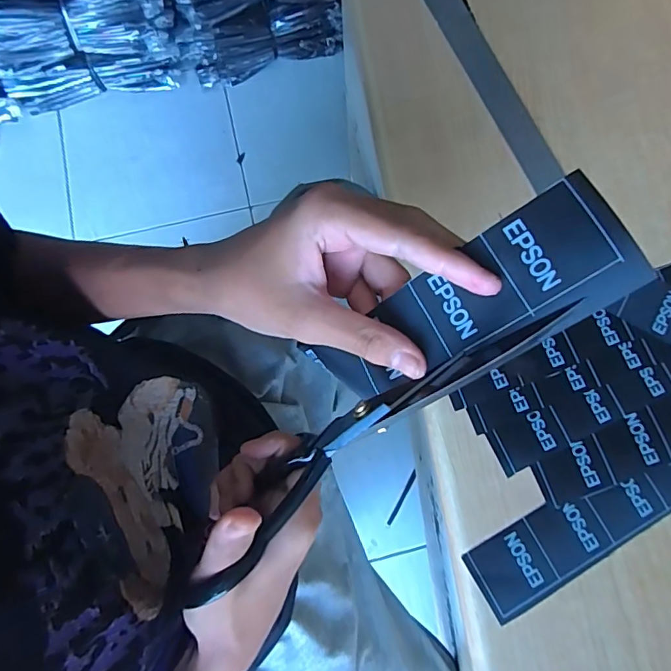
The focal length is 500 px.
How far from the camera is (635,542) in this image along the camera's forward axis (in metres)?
0.290

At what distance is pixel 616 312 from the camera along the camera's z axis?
317mm

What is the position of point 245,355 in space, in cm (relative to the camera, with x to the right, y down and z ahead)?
(-8.9, 1.9, 51.3)

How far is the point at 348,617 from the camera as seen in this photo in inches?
20.21

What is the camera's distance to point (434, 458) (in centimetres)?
31.3

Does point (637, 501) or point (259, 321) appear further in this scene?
point (637, 501)

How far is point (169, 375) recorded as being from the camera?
0.353 meters

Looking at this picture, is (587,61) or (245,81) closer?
(587,61)

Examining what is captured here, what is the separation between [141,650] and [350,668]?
317 millimetres

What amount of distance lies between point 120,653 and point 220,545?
73 millimetres

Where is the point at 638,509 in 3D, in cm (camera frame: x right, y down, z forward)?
(18.5, 10.6, 29.4)

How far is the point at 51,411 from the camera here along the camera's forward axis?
0.860 ft

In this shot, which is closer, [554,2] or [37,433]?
[37,433]

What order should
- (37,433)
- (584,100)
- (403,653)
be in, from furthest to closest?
(403,653) > (584,100) > (37,433)

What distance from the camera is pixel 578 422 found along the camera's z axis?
30.7 centimetres

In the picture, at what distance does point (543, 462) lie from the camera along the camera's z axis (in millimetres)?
303

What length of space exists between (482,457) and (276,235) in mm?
188

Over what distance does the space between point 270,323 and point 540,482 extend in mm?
196

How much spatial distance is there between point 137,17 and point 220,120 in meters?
0.292

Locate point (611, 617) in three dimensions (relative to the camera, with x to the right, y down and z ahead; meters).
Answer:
(0.161, 0.163, 0.283)

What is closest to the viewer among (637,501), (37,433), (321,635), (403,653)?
(37,433)

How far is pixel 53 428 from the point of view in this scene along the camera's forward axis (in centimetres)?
26.1

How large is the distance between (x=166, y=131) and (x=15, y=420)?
1224 mm
